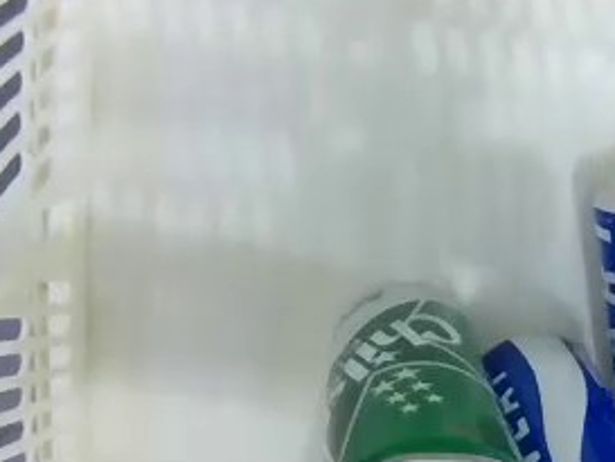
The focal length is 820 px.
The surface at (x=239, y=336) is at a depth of 0.296 m.
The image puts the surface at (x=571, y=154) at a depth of 0.286 m.
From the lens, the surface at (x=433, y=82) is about 0.280 m away.
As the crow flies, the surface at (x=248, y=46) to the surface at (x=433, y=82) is 0.065 m.
